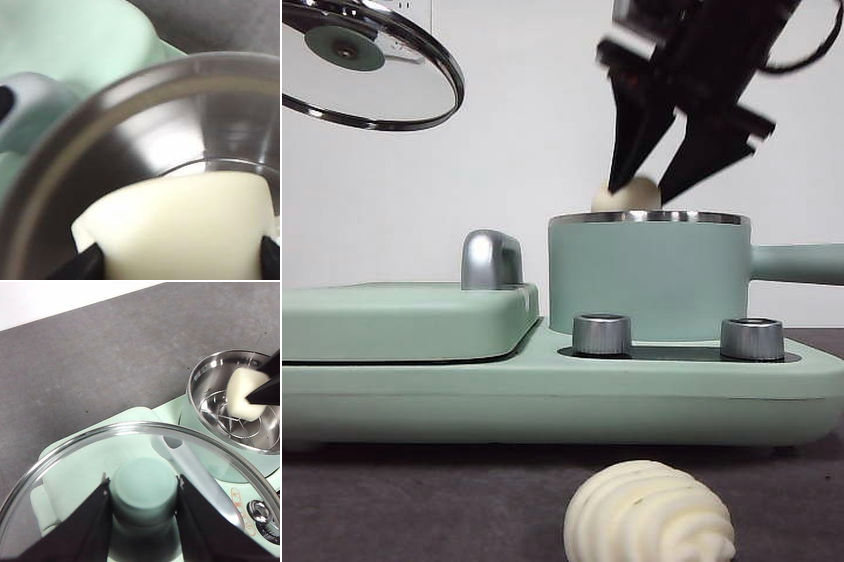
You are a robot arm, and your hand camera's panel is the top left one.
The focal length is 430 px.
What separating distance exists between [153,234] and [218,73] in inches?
2.72

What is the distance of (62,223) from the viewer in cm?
16.6

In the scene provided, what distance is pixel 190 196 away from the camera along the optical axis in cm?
11.2

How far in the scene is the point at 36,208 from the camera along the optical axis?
159 millimetres

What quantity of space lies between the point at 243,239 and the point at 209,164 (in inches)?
2.31

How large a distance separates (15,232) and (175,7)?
0.751ft

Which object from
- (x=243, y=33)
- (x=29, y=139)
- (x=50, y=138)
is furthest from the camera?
(x=243, y=33)

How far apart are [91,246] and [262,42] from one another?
0.236m

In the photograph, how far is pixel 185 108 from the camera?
0.160m

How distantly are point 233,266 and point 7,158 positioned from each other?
126 millimetres

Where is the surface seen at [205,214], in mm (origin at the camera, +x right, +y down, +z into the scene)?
(17, 19, 110)

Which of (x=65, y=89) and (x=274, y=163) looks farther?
(x=65, y=89)

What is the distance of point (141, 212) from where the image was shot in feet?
0.364

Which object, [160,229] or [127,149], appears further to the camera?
[127,149]

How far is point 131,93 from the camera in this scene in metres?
0.156

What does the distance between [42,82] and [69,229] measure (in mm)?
65

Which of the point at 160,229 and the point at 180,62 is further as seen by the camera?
the point at 180,62

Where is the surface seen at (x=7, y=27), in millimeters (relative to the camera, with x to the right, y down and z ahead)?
(-70, -60, 239)

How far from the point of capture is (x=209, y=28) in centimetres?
31.7

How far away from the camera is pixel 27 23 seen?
23.7 cm

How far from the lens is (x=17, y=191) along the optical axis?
0.154 meters

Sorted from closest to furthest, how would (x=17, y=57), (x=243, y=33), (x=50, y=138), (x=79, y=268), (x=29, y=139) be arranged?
(x=79, y=268), (x=50, y=138), (x=29, y=139), (x=17, y=57), (x=243, y=33)

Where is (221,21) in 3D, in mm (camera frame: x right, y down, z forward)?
(60, -88, 317)
